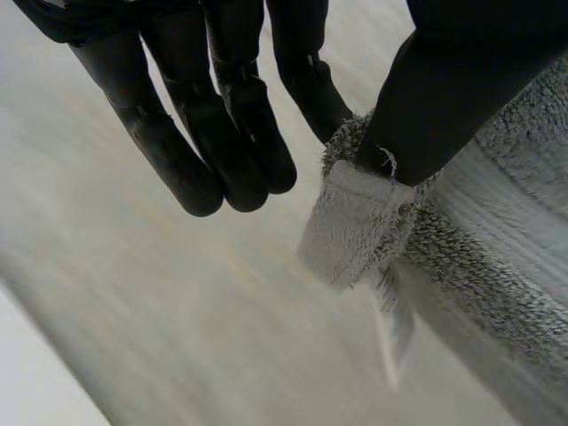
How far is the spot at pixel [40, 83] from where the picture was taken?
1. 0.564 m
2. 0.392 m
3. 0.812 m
1
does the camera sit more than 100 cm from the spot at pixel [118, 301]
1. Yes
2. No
2
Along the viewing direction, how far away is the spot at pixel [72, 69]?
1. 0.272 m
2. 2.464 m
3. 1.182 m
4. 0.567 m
4
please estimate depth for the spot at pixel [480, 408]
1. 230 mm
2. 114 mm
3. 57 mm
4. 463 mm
4
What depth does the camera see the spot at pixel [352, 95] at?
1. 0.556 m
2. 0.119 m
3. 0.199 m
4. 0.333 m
1
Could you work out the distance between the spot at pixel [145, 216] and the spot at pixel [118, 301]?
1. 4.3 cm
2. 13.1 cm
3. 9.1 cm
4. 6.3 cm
2
